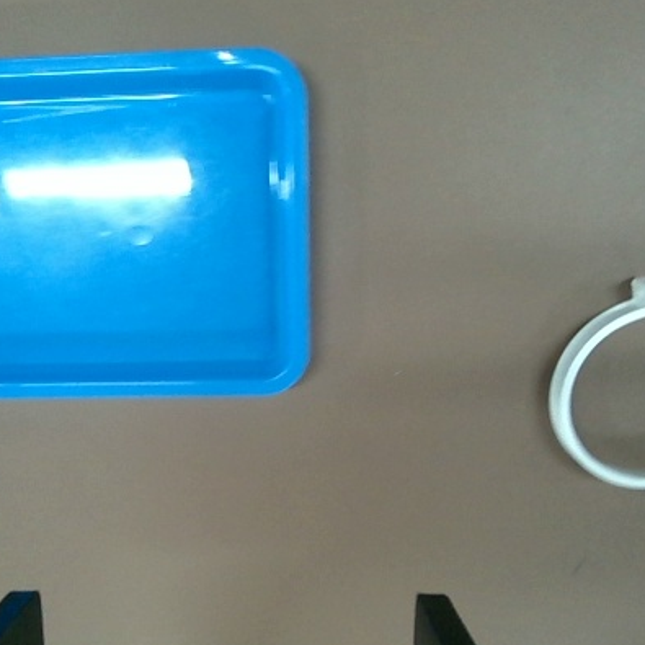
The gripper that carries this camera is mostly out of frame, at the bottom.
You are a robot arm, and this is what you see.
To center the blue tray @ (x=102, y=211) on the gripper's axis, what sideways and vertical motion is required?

Left by 12.7 cm, then up by 17.7 cm.

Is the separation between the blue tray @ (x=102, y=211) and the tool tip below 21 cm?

No.

